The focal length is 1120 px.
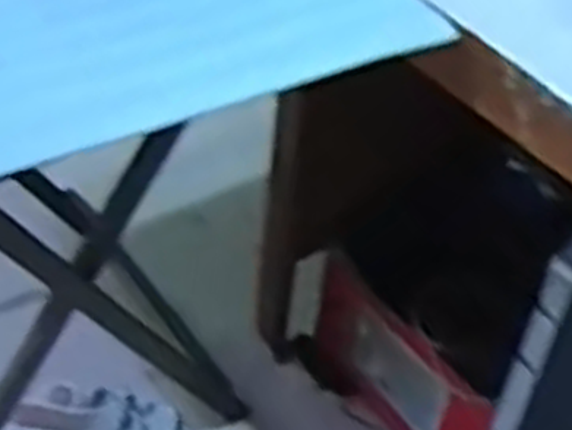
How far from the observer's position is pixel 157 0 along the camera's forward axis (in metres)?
1.141

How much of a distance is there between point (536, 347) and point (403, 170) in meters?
0.484

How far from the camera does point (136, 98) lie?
1.067 metres

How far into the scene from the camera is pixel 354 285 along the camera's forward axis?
176.2 cm

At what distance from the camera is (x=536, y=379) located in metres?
1.222

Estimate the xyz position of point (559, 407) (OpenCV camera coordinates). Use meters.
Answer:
(0.278, 0.198, 1.201)

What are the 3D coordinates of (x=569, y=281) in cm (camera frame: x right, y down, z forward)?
(26.7, 6.4, 111.6)

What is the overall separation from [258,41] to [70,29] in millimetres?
207

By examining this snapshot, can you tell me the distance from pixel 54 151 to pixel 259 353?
96.3 cm

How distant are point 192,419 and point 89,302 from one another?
44.9cm

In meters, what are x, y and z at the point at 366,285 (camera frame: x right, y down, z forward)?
(0.121, 0.109, 1.762)

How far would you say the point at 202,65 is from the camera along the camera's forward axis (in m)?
1.078

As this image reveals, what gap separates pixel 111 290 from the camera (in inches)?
53.85

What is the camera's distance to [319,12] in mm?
1155

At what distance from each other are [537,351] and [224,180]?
93.0 centimetres

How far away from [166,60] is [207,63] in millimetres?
40

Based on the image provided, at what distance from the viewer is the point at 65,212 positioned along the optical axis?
68.79 inches

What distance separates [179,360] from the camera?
1.541m
